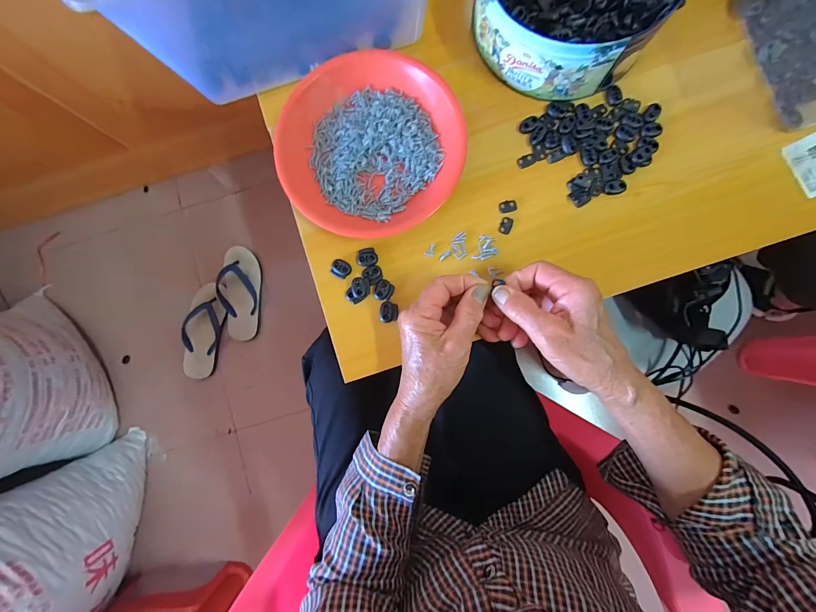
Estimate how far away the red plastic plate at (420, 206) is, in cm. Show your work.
Edges: (273, 144), (467, 144)
Real size ~ 20.9 cm
Size in the image = 467 - 273 = 194 px
Focal length ~ 340 px
Depth = focal length * real size / size in the image = 340 * 20.9 / 194 = 36.6 cm
